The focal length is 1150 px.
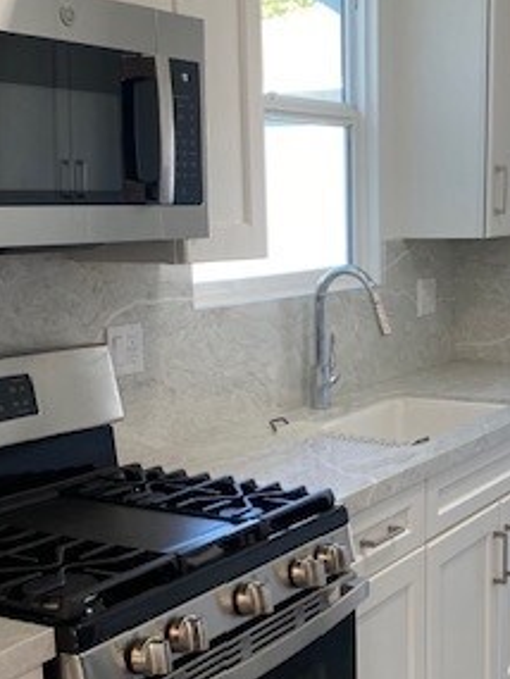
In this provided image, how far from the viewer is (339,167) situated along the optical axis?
351cm

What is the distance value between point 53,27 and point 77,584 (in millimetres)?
862

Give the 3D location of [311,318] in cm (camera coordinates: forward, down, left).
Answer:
(316, -6, -15)

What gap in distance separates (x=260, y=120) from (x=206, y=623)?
1157 mm

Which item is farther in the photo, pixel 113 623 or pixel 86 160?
pixel 86 160

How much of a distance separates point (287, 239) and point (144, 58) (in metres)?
1.25

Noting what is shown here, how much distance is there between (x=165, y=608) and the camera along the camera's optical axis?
163 centimetres

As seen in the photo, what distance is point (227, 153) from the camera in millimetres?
2361

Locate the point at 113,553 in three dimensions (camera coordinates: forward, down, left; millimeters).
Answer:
(1730, 325, 214)

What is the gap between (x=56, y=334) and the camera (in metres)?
2.34

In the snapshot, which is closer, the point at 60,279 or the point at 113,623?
the point at 113,623

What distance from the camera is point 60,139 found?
188 cm

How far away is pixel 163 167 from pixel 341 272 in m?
1.11

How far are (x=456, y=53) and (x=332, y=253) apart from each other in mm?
717

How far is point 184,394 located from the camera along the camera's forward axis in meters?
2.70

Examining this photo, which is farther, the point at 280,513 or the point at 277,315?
the point at 277,315

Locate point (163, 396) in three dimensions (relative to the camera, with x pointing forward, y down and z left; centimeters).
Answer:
(263, 13, 21)

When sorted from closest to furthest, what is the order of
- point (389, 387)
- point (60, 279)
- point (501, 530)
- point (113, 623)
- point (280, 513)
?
1. point (113, 623)
2. point (280, 513)
3. point (60, 279)
4. point (501, 530)
5. point (389, 387)

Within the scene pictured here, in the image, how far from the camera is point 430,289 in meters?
3.88

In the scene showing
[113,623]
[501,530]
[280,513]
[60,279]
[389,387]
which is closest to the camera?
[113,623]

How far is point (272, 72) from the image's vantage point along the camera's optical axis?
3.15 m

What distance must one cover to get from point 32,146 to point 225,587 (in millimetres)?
743

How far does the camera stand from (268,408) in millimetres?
2990
